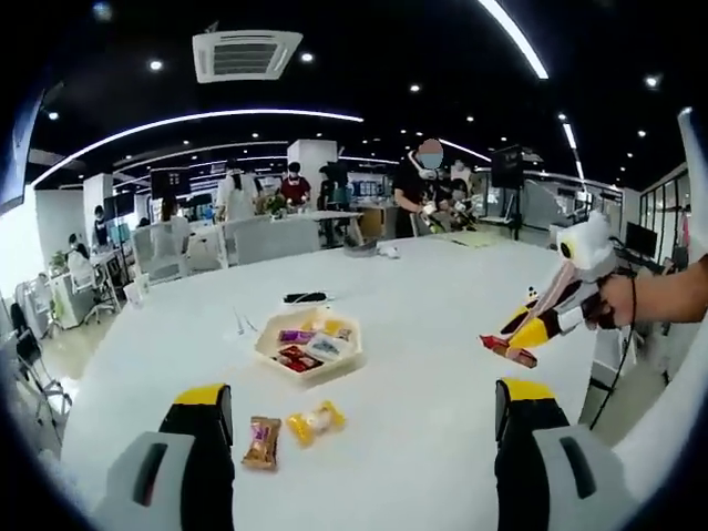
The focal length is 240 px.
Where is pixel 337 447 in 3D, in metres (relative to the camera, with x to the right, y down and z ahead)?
(-0.023, 0.227, 0.229)

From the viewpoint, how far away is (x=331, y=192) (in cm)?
415.8

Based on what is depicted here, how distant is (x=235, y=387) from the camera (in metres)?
0.319

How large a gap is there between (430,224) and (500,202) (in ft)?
16.220

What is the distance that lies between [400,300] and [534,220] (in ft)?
22.167

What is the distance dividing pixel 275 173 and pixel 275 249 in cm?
553.6

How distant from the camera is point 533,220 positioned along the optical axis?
508.2cm

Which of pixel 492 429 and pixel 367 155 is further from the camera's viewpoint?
pixel 367 155

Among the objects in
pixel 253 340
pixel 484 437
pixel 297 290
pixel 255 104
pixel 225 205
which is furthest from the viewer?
pixel 255 104

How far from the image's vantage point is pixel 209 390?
0.273 feet

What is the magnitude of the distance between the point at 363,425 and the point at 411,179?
1.617 metres

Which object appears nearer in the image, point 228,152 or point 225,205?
point 225,205

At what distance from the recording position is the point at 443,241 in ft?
4.639

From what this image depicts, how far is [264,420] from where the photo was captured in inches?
9.79

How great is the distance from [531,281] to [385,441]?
849 millimetres

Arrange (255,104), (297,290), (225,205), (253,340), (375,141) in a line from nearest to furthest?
1. (253,340)
2. (297,290)
3. (225,205)
4. (255,104)
5. (375,141)

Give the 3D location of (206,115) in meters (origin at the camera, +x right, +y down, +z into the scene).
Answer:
(-2.387, -2.442, 2.648)

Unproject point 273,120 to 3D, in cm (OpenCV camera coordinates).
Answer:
(-176.5, -316.5, 417.1)

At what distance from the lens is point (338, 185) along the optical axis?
162.91 inches

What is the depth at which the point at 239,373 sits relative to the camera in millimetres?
355

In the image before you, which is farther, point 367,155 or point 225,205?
point 367,155

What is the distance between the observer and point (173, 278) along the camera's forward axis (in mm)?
1611

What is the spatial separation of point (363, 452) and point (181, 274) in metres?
2.108
